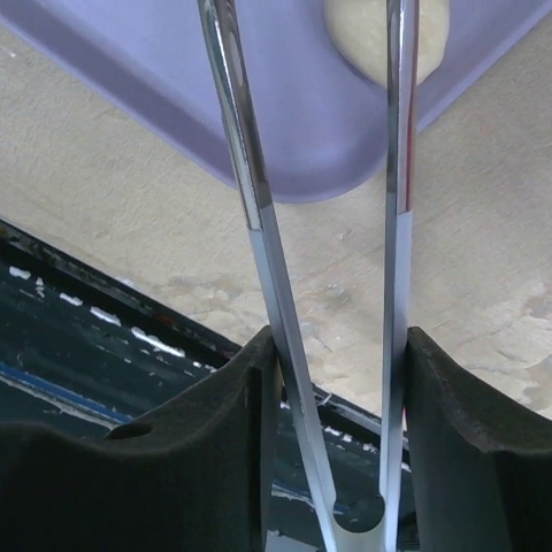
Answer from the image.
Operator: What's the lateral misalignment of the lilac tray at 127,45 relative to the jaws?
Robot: 0.061 metres to the left.
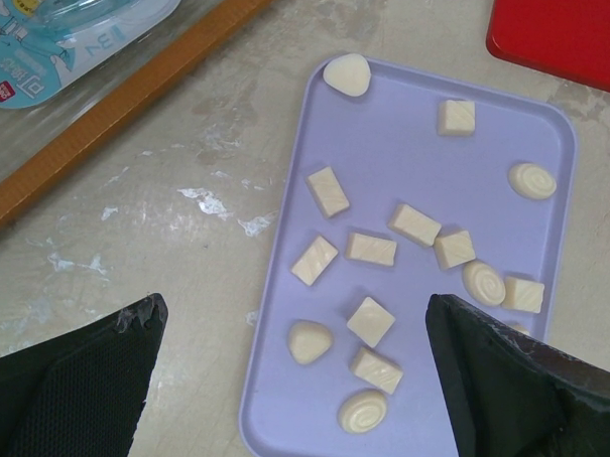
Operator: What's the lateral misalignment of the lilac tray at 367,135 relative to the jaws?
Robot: 0.038 metres to the right.
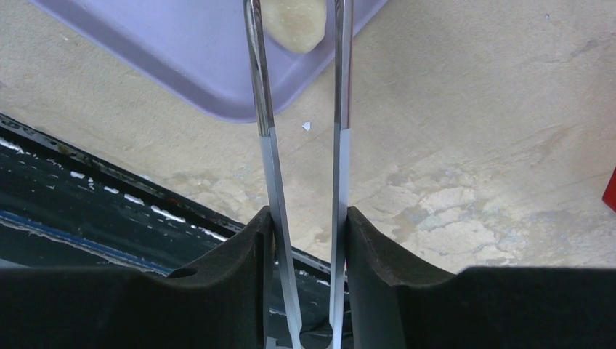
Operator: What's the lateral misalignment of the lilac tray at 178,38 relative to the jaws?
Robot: 0.064 metres to the left.
